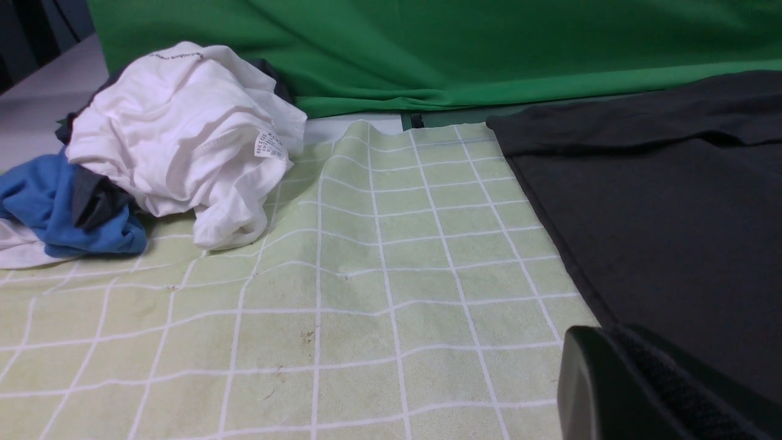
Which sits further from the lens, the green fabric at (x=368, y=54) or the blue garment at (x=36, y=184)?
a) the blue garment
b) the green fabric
b

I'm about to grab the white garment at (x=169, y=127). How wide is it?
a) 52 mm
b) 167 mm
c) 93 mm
b

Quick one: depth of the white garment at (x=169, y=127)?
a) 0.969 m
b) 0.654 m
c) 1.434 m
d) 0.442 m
d

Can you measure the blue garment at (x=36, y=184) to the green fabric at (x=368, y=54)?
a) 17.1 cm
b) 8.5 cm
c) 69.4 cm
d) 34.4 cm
d

